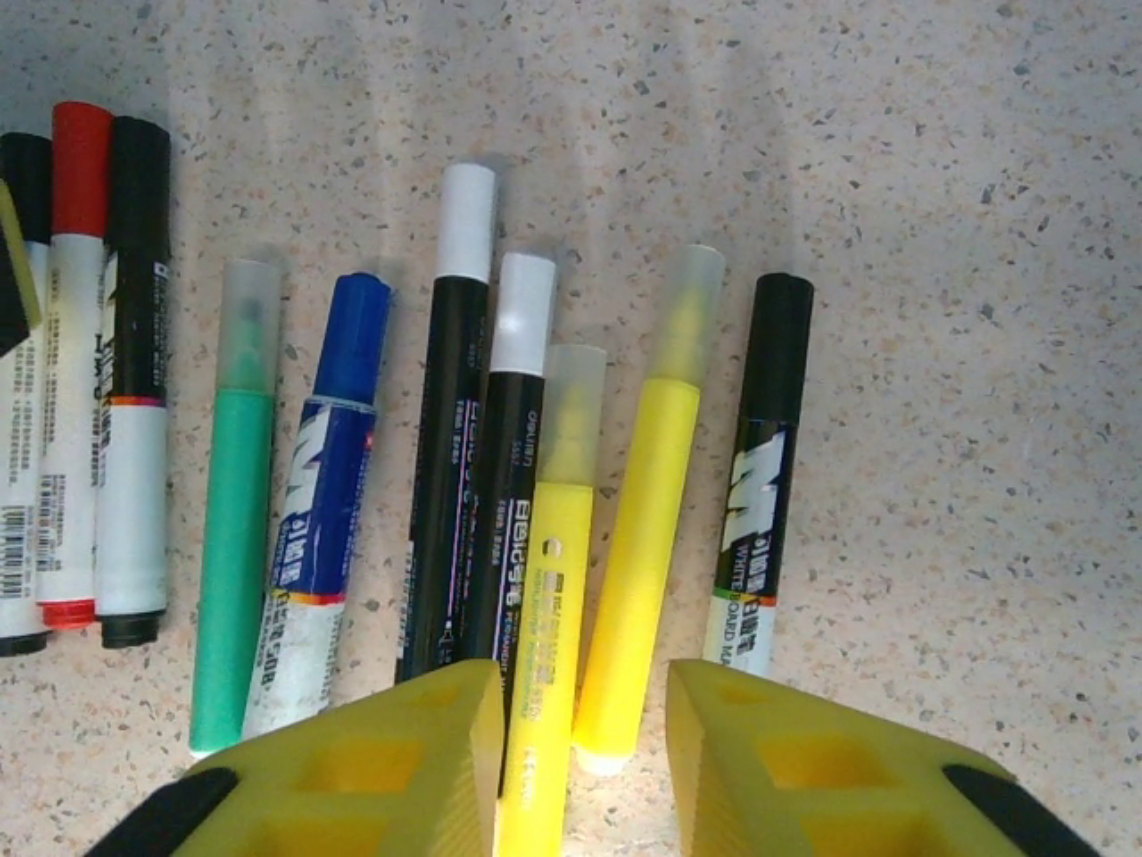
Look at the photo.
Poking the red cap at (81,125) so it moves away from the image's vertical centre line: right or left side?
=> Right.
From the camera's view, the red cap at (81,125) is on which side of the blue cap at (359,311): right or left?
=> Left.
Which half of the photo should I crop off to keep the blue cap at (359,311), left or right?
=> Right.
If the gripper ignored the item closer to the image's top edge, which of the black cap at (782,299) or the red cap at (81,125) would it pick?
=> The black cap.
